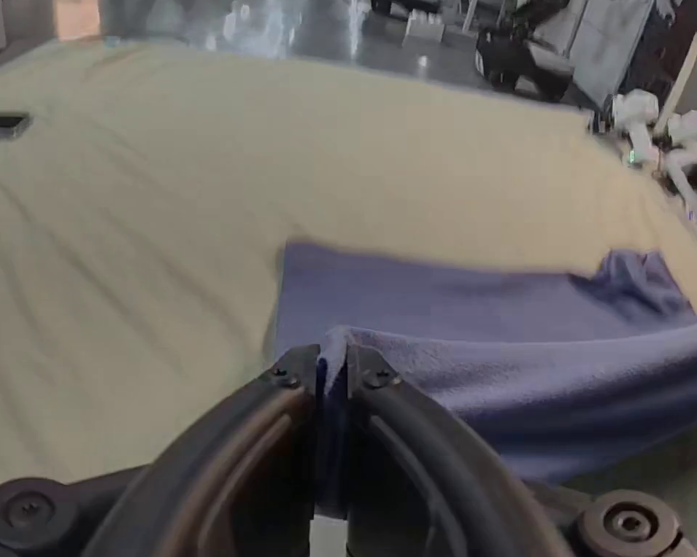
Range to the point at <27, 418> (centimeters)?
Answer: 28.3 centimeters
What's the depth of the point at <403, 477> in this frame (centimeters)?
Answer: 7.6 centimeters
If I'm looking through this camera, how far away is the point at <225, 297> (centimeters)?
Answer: 42.5 centimeters
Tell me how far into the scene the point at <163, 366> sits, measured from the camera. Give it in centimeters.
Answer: 35.8 centimeters
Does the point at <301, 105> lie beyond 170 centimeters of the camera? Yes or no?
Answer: No
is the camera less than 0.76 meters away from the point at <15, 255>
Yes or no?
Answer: Yes
